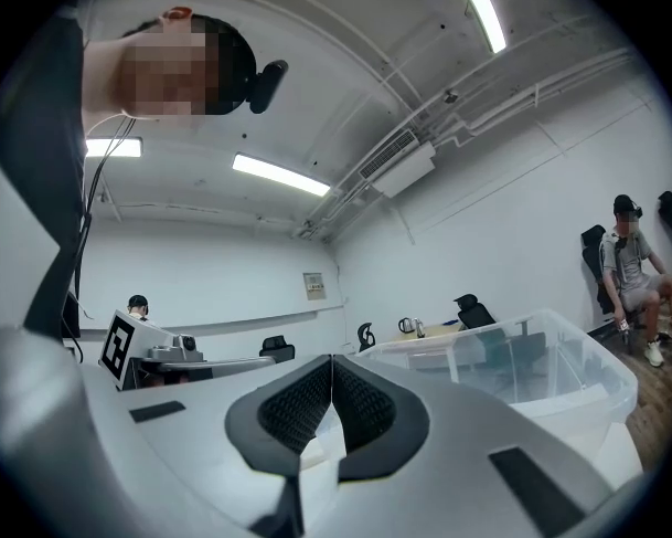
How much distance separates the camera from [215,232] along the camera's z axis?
2.323 m

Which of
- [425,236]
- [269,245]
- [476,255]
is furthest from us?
[269,245]

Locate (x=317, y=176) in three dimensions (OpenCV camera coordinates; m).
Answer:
(-0.300, -1.487, 2.462)

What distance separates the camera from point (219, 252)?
226.8 cm

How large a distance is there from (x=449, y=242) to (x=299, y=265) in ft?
8.400

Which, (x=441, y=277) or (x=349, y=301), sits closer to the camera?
(x=441, y=277)

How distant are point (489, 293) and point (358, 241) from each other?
2.375 metres

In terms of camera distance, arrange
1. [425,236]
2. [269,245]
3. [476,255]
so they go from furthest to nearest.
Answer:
[269,245]
[425,236]
[476,255]

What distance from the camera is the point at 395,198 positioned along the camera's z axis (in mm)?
2680

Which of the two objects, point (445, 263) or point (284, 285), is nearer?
point (445, 263)

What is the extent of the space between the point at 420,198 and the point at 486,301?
175.6 cm

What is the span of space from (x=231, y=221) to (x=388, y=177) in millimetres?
2565

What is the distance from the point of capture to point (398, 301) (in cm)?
261.7

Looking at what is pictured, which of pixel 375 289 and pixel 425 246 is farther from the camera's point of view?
pixel 375 289

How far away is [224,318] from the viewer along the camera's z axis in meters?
2.010

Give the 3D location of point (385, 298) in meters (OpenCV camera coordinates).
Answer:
(0.863, 0.519, 2.807)

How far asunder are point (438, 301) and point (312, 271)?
229.6cm

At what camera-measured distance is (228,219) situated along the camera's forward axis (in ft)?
7.932

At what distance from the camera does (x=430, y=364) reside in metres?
0.486

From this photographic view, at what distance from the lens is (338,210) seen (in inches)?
114.38

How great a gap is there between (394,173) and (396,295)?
6.094ft

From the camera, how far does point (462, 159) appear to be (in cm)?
181.0

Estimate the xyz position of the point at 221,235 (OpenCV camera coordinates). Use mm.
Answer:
(-1859, -538, 2367)
